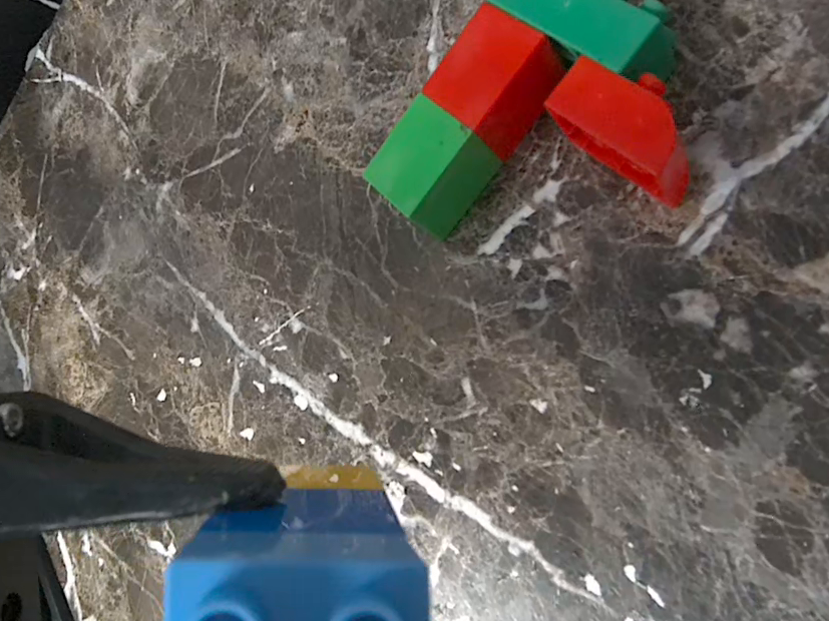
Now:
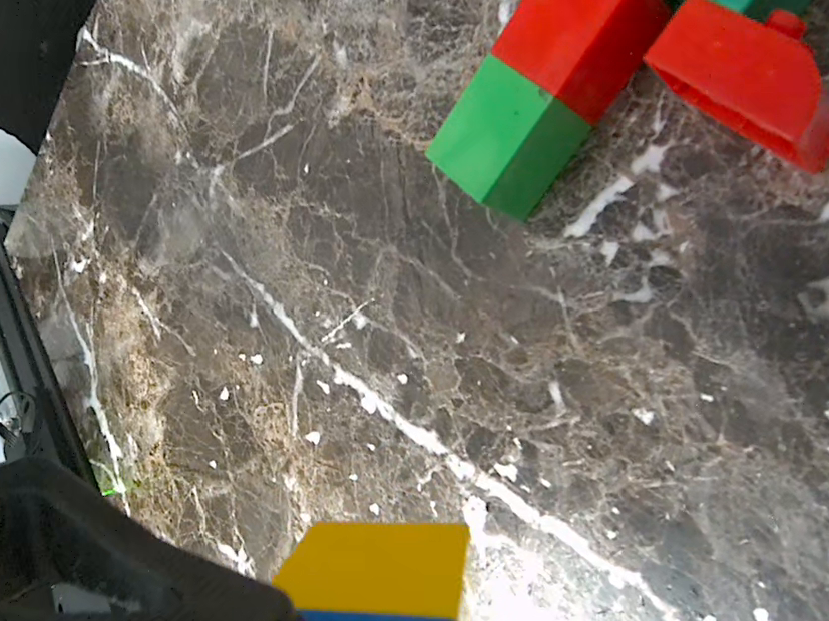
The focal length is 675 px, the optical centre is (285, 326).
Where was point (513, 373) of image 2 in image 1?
[431, 371]
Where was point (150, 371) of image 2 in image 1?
[87, 375]
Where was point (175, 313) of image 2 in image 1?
[116, 318]
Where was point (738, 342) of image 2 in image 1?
[614, 342]
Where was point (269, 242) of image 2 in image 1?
[213, 254]
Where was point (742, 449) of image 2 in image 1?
[616, 431]
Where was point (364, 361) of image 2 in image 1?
[298, 362]
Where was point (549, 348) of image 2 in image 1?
[462, 348]
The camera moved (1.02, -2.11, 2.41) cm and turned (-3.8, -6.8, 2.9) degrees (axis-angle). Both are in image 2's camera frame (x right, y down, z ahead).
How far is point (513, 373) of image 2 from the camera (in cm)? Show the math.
Match in image 1: (431, 371)
Lens distortion: small
Without the rotation = (431, 371) rotated by (3.8, 6.8, -2.9) degrees = (518, 317)
Disparity in y = 317 - 373 = -56 px
Pixels from centre = 317 - 326 = -9 px
Depth = (focal length · move down - pixels from centre · move ahead) / disparity = (675 · (-2.11) - (-9) · 2.41) / (-56) = (-1424.25 - (-21.69)) / (-56) = -1402.56 / (-56) = 25.0 cm
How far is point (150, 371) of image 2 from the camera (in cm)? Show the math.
Match in image 1: (87, 375)
Lens distortion: small
Without the rotation = (87, 375) rotated by (3.8, 6.8, -2.9) degrees = (173, 337)
Disparity in y = 337 - 371 = -34 px
Pixels from centre = 337 - 326 = 11 px
Depth = (focal length · move down - pixels from centre · move ahead) / disparity = (675 · (-2.11) - 11 · 2.41) / (-34) = (-1424.25 - 26.51) / (-34) = -1450.76 / (-34) = 42.7 cm
